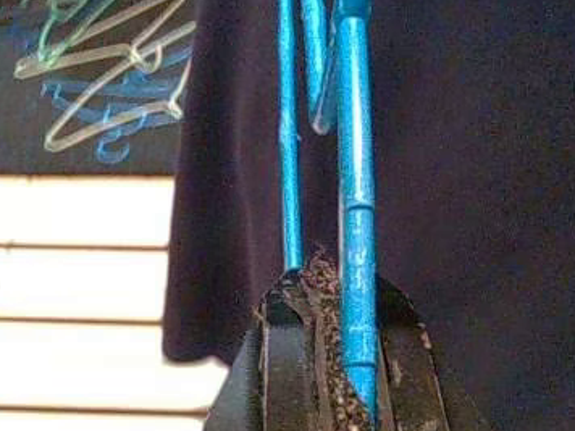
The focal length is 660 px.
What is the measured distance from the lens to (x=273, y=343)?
0.082 metres

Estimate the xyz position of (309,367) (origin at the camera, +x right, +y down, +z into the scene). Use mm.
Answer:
(3, 18, 79)

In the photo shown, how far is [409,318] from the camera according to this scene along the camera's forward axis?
87 millimetres

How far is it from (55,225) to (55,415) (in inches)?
11.49

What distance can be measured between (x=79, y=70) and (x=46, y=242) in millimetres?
357

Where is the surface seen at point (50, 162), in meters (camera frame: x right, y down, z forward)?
(-0.381, -0.086, 1.041)

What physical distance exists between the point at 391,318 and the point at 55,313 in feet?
2.941

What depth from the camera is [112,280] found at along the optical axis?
938 millimetres

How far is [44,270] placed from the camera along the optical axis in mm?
945

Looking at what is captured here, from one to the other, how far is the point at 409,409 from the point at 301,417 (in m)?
0.013

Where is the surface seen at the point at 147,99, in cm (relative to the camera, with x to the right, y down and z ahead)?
(-24.0, -20.0, 111.9)

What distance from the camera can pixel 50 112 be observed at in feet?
3.613

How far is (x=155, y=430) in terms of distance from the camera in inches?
32.59

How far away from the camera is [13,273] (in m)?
0.941

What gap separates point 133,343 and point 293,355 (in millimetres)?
849

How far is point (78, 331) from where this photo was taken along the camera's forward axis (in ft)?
2.933

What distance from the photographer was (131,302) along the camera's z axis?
3.016 ft
